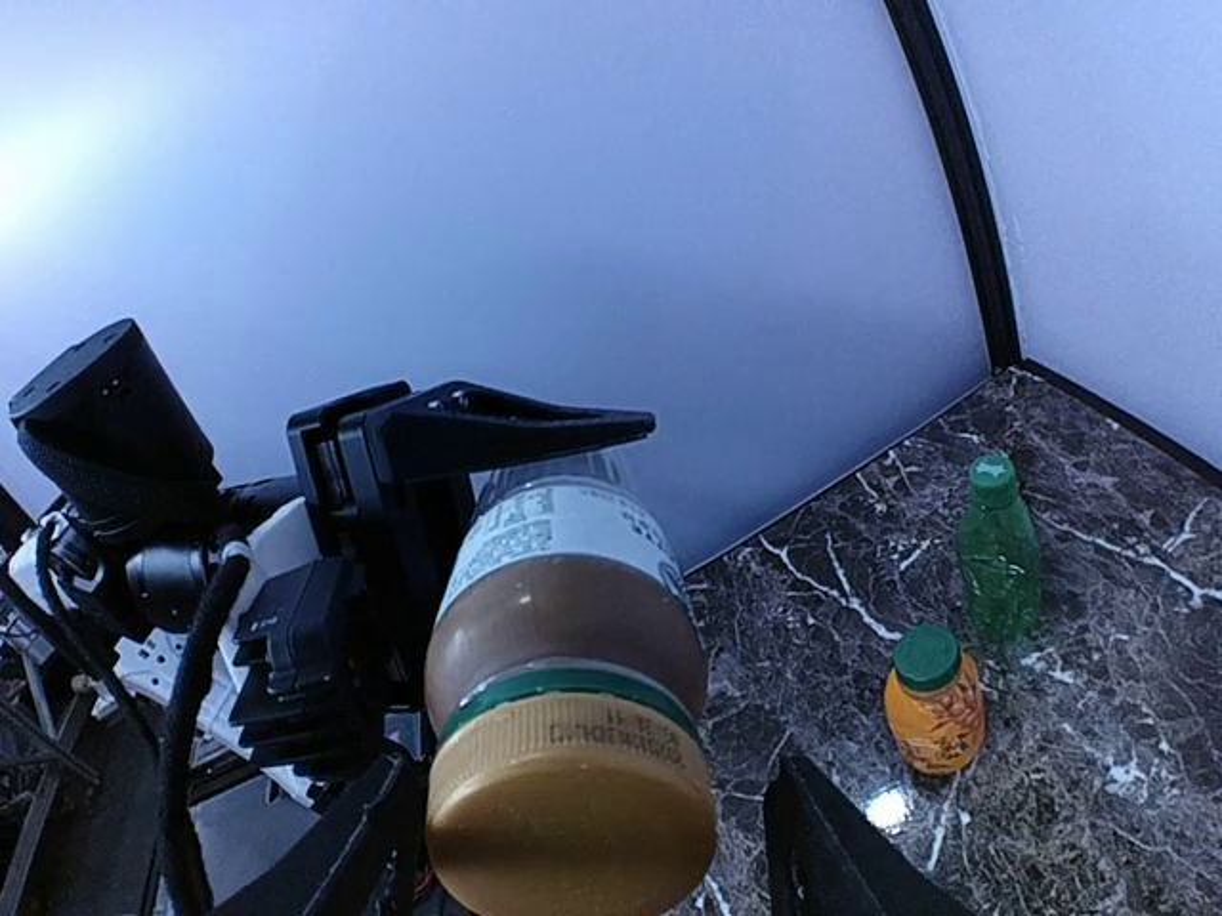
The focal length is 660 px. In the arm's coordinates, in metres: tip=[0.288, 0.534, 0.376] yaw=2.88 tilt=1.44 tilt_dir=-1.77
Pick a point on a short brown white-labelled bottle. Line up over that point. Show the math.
Short brown white-labelled bottle: at (564, 573)
Going straight down, the gripper lands at: (595, 791)
Error right in the image ≈ 0.006 m (as if seen from straight overhead; perspective puts the point's pixel left of the landing spot)
Error up in the image ≈ 0.028 m
Image right, in the arm's axes = (cos(yaw), sin(yaw)) = (cos(2.88), sin(2.88)) = (-0.966, 0.259)
Image up, in the arm's axes = (-sin(yaw), cos(yaw)) = (-0.259, -0.966)
Move = error right * image right + error up * image up = 0.006 * (-0.966, 0.259) + 0.028 * (-0.259, -0.966) = (-0.013, -0.025) m
Target = tip + move = (0.288, 0.534) + (-0.013, -0.025) = (0.275, 0.509) m
Distance to move = sqrt((-0.013)^2 + (-0.025)^2) = 0.028 m
Lined up before the move (within 0.02 m)? 0.028 >= 0.02, so no
